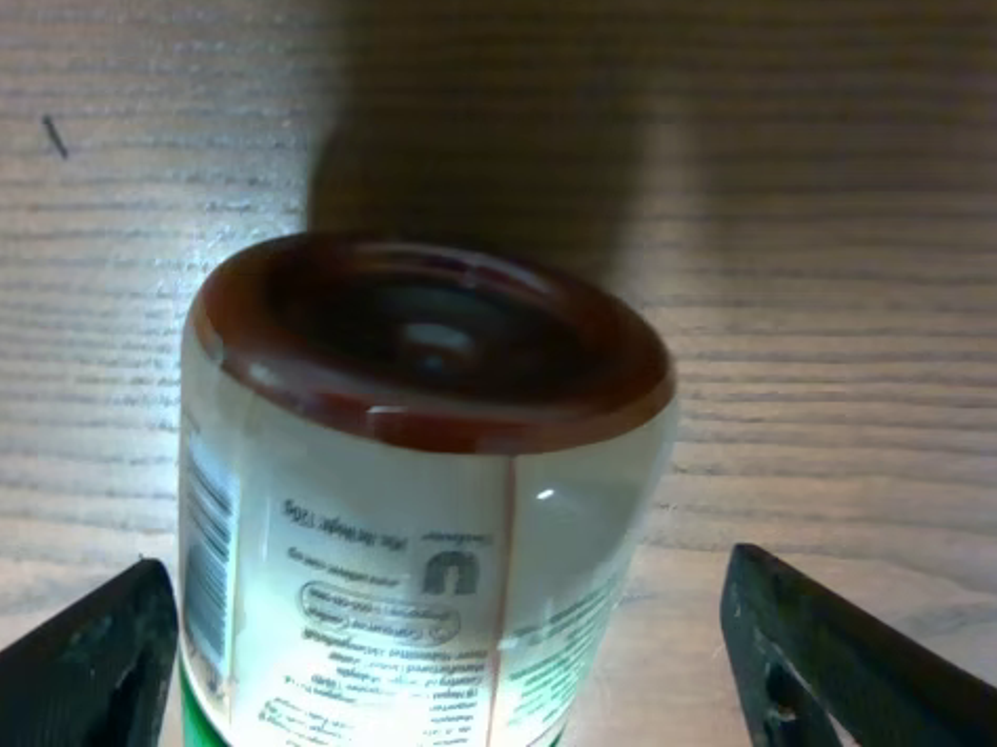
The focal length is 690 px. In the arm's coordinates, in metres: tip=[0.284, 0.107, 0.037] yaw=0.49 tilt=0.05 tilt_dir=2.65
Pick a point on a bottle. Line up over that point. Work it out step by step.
Bottle: at (457, 598)
Where the gripper would land: (434, 616)
Gap right in the picture ≈ 0.003 m
Gap up in the picture ≈ 0.019 m
Picture right, in the arm's axes = (cos(yaw), sin(yaw)) = (cos(0.49), sin(0.49)) = (0.882, 0.471)
Picture up, in the arm's axes = (-sin(yaw), cos(yaw)) = (-0.471, 0.882)
Move = gap right × picture right + gap up × picture up = 0.003 × (0.882, 0.471) + 0.019 × (-0.471, 0.882) = (-0.006, 0.018) m
Target = tip + move = (0.284, 0.107) + (-0.006, 0.018) = (0.278, 0.125) m
Length of the move = √((-0.006)² + 0.018²) = 0.019 m
Lined up already (within 0.02 m)? 0.019 < 0.02, so yes
